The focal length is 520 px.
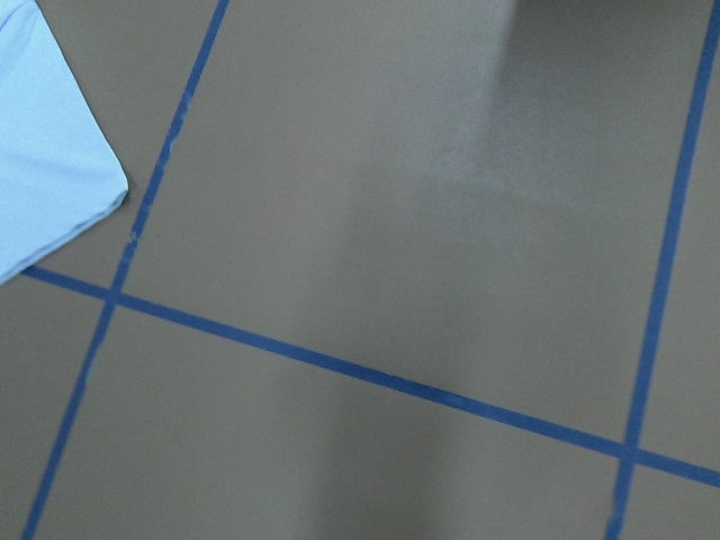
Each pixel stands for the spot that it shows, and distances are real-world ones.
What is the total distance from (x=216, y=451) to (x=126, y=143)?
0.883 feet

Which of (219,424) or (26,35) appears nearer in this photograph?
(219,424)

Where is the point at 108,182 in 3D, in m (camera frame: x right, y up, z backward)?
(-0.214, 0.073, -0.441)

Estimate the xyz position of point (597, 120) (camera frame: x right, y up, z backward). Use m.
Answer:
(0.182, 0.114, -0.401)

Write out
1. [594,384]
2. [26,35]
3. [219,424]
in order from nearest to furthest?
[594,384], [219,424], [26,35]

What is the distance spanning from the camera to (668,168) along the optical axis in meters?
0.387

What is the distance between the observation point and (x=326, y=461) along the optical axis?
14.87 inches

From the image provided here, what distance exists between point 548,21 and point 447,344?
274 millimetres

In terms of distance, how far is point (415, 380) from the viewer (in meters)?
0.380

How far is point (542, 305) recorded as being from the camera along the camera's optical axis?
37.9cm

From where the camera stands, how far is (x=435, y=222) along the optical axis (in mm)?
400

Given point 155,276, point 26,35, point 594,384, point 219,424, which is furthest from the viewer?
point 26,35

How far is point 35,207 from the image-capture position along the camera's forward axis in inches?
17.56

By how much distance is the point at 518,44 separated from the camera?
0.421 metres

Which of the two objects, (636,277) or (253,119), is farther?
(253,119)

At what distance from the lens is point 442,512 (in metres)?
0.363

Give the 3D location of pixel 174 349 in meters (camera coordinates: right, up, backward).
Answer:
(-0.146, -0.063, -0.406)

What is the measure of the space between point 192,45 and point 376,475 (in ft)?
1.280

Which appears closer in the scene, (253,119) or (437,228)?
(437,228)

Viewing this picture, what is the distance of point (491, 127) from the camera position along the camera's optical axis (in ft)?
1.345

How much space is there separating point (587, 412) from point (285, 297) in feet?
0.768

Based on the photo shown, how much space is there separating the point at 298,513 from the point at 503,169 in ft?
0.977

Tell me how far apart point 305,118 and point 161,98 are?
0.132m
